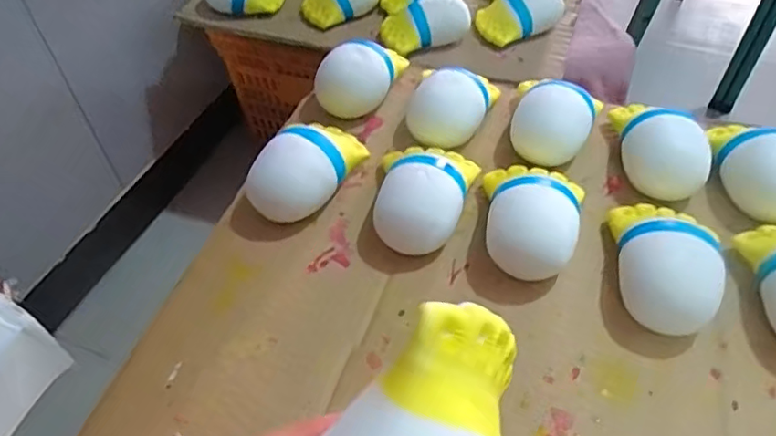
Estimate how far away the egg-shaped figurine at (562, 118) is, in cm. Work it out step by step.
Edges: (510, 123), (594, 123)
Physical size ≈ 8.2 cm
Apparent size = 594 - 510 = 84 px
Focal length ≈ 570 px
Depth = focal length · physical size / apparent size = 570 · 8.2 / 84 = 55.6 cm
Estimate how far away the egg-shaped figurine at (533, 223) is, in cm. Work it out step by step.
Edges: (532, 167), (532, 281)
Physical size ≈ 9.5 cm
Apparent size = 281 - 167 = 114 px
Depth = focal length · physical size / apparent size = 570 · 9.5 / 114 = 47.5 cm
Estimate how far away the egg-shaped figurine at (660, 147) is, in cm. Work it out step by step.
Edges: (620, 152), (712, 152)
Physical size ≈ 8.5 cm
Apparent size = 712 - 620 = 92 px
Depth = focal length · physical size / apparent size = 570 · 8.5 / 92 = 52.7 cm
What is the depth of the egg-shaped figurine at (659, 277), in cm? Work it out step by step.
Edges: (665, 207), (665, 334)
Physical size ≈ 9.8 cm
Apparent size = 334 - 207 = 127 px
Depth = focal length · physical size / apparent size = 570 · 9.8 / 127 = 44.0 cm
